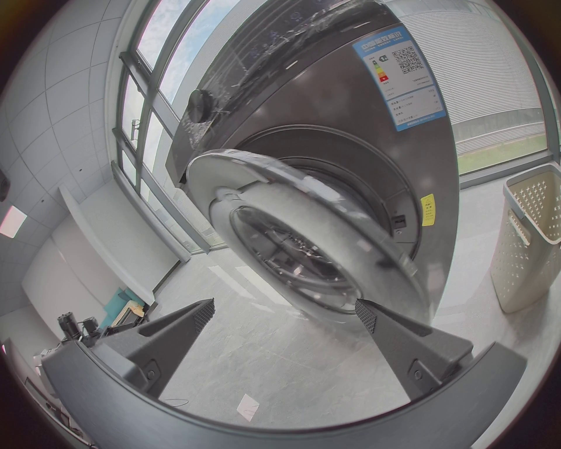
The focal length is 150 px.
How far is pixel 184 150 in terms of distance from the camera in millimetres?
287

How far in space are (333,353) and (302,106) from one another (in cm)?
71.6

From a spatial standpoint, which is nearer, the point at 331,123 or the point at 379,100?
the point at 379,100

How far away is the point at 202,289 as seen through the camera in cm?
152.9

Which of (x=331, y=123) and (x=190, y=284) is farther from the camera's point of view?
(x=190, y=284)

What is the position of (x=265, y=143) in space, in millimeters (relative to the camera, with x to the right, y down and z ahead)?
(-24, -125, 217)

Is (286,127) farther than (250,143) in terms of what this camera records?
No

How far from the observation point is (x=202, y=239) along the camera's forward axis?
2.466 m

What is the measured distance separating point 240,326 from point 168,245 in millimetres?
3046

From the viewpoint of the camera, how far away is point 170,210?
6.867ft

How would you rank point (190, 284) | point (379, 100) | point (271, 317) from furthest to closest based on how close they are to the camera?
point (190, 284)
point (271, 317)
point (379, 100)

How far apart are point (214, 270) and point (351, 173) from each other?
193.2cm

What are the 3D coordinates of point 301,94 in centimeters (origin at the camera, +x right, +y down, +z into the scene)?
(2.5, -15.6, 14.7)

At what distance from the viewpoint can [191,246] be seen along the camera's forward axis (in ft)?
9.568

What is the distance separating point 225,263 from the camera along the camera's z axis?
1.722 meters

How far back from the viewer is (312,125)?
170 mm

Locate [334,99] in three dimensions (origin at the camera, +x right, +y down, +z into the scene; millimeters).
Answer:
(61, -142, 138)

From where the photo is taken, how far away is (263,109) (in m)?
0.177

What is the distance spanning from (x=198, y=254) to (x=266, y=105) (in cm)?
337.1

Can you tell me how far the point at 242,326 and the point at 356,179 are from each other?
977mm

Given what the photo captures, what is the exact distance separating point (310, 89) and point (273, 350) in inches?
34.28

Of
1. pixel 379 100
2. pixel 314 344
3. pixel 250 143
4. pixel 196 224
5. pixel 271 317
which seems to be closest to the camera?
pixel 379 100

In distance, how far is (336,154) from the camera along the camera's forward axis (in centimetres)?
18.7
